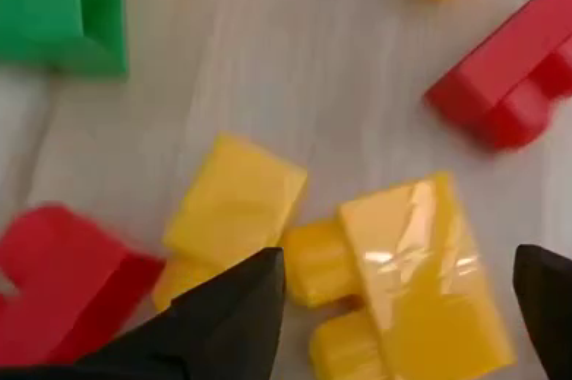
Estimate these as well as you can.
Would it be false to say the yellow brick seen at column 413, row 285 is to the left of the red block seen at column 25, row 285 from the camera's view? Yes
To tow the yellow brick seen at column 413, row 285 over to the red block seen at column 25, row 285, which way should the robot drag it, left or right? Left
